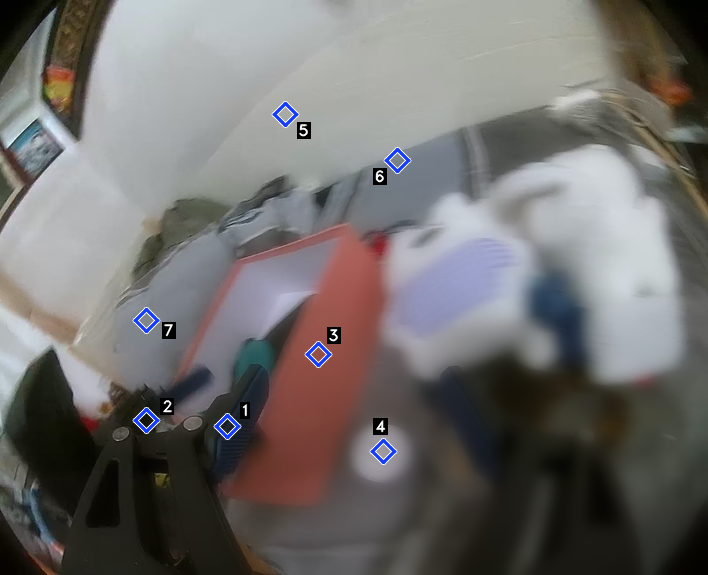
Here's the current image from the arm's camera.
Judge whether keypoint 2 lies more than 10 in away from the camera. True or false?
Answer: false
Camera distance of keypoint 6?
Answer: 24.3 in
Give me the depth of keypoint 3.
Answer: 11.6 in
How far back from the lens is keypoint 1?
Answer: 2.9 in
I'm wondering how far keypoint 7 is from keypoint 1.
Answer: 19.8 in
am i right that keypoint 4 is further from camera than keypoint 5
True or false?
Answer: false
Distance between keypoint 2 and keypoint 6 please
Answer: 27.4 in
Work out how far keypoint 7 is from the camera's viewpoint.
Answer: 16.7 in
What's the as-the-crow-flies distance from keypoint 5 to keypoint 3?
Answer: 27.1 in
